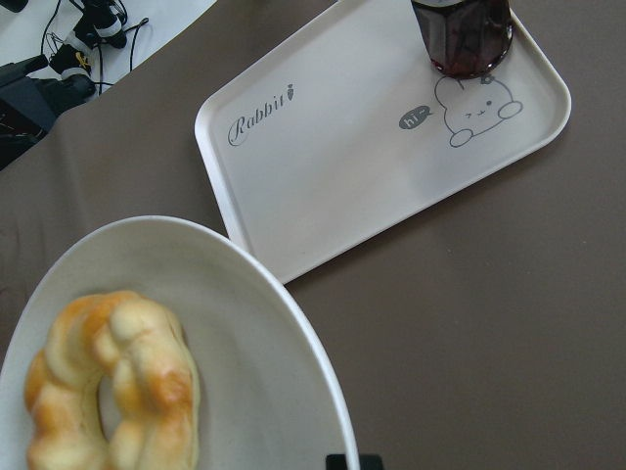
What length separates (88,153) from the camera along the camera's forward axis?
573mm

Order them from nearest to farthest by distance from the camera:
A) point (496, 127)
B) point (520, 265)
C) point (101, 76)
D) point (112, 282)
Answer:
point (112, 282) < point (520, 265) < point (496, 127) < point (101, 76)

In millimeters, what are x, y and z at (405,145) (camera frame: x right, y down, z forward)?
(78, -75, 387)

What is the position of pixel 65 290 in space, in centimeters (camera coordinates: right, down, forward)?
(-12.1, 2.7, 21.9)

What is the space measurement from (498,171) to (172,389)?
0.939 ft

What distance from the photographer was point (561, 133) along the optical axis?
0.336 metres

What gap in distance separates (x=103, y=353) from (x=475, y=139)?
1.001 ft

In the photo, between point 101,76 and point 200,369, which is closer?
point 200,369

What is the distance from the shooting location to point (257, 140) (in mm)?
458

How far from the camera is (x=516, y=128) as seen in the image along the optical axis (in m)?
0.349

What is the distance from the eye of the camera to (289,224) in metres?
0.425

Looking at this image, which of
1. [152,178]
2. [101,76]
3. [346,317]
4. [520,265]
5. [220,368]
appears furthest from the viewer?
[101,76]

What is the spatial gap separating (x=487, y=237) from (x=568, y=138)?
0.092 meters

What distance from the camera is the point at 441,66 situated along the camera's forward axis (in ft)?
1.200

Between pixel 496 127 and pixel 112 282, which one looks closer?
pixel 112 282

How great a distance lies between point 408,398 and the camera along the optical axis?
1.157ft

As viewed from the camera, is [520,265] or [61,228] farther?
[61,228]

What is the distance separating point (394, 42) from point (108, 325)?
342 millimetres

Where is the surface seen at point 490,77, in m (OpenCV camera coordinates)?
(0.142, -0.126, 0.365)

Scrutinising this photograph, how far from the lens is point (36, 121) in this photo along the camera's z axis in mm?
658

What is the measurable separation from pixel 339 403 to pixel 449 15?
0.257 m

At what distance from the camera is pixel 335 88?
428 mm

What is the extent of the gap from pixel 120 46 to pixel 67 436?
2.303 feet
